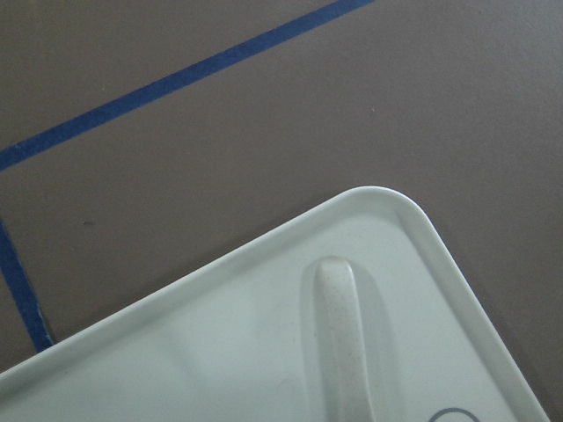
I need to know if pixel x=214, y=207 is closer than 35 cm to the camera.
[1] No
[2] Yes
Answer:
2
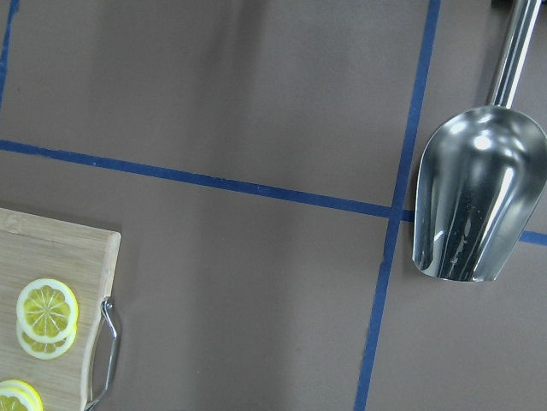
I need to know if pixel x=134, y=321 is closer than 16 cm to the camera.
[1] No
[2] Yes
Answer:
1
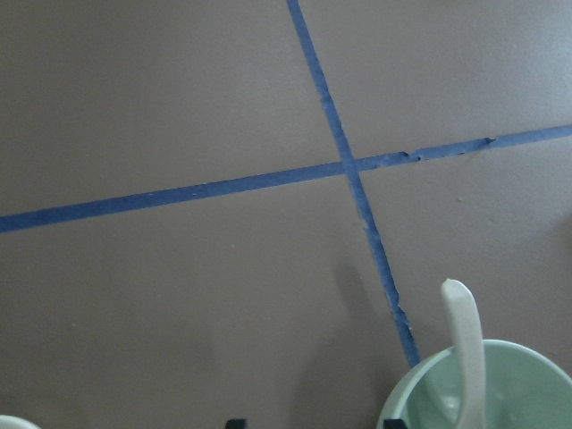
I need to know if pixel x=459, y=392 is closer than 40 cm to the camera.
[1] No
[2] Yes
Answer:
2
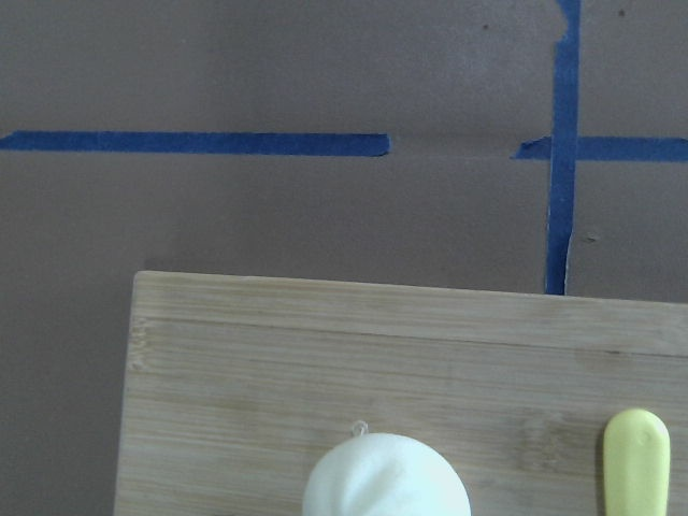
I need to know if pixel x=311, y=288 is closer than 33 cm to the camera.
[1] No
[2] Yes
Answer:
2
